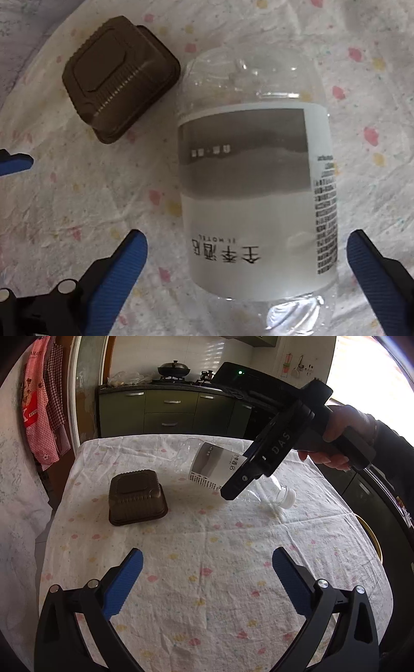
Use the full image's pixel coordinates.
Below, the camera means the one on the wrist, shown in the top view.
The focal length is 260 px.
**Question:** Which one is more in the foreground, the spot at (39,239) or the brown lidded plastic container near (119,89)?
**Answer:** the brown lidded plastic container near (119,89)

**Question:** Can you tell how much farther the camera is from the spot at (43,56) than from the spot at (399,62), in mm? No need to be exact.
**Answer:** 94 mm

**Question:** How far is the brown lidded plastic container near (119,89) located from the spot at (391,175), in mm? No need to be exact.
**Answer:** 139 mm

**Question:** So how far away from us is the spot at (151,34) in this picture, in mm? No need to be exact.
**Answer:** 146 mm

